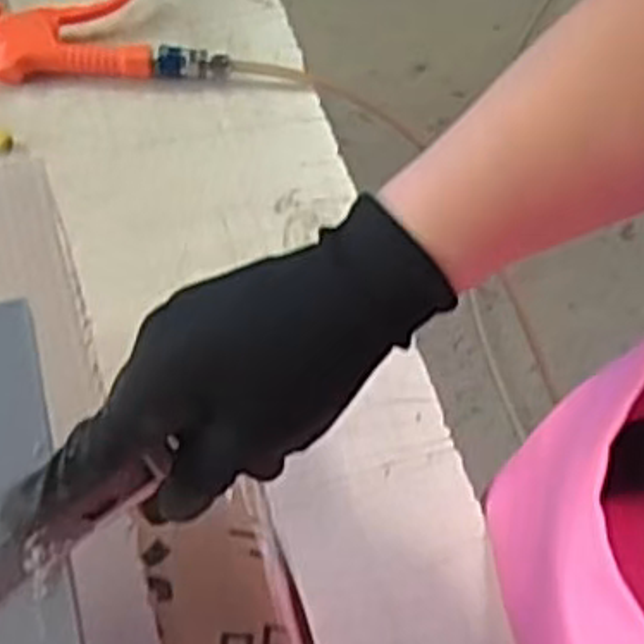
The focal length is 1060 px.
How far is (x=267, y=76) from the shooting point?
0.777m

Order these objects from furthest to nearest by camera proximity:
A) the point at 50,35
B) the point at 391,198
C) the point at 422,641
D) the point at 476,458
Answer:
the point at 476,458 → the point at 50,35 → the point at 422,641 → the point at 391,198

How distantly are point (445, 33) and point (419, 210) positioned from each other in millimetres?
1408

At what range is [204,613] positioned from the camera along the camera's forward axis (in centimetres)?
46.4

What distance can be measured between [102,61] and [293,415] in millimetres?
480

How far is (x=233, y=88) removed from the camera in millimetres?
777

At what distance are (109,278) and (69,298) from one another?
0.138 meters

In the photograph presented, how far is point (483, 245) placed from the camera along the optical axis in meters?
0.371

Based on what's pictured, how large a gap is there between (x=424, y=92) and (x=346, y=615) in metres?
1.245

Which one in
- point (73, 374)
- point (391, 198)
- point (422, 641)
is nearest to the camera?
point (391, 198)

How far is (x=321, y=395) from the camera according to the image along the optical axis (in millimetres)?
379

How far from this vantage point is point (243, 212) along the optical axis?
28.48 inches

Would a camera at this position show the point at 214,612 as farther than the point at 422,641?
No

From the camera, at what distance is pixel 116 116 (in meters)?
0.766

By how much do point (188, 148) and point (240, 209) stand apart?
6.8 cm

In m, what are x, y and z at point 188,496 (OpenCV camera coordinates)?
(-0.049, 0.064, 0.396)

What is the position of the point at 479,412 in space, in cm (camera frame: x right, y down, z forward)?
(21.1, 12.0, 141.8)

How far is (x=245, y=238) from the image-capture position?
0.712m

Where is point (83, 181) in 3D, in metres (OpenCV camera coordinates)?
(-0.163, -0.096, 0.725)

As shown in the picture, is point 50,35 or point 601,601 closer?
point 601,601

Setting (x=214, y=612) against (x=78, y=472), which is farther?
(x=214, y=612)

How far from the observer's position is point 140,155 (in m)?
0.748

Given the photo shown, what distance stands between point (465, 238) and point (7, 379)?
0.203 m
